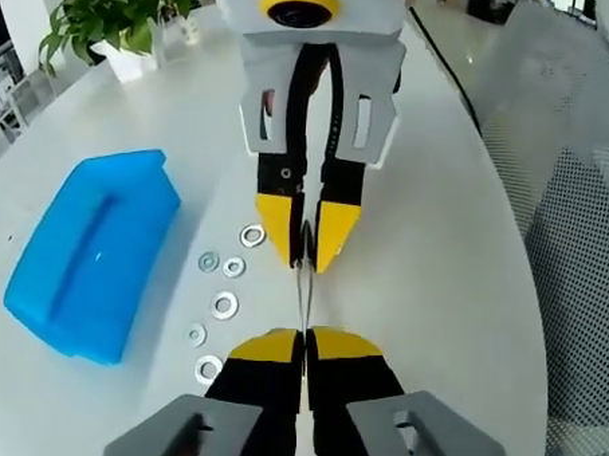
hey which is further back, the spot at pixel column 424, row 91 or the spot at pixel column 413, row 283
the spot at pixel column 424, row 91
distance from camera to the spot at pixel column 409, row 149? A rough figure will do.
236 millimetres
What's the difference between how far the spot at pixel column 156, row 89 is and how far the spot at pixel column 238, row 99 is from the camera? A rough figure will do.
88 millimetres
Could you estimate how far the spot at pixel column 431, row 205 is from the camera? A rough figure will do.
197 millimetres
Please give distance of the spot at pixel column 413, row 283 from the spot at pixel column 409, row 149. A rough figure will do.
129 millimetres
How far away does the spot at pixel column 433, row 357 sit from the point where this was shot? A rough figure will do.
136 millimetres
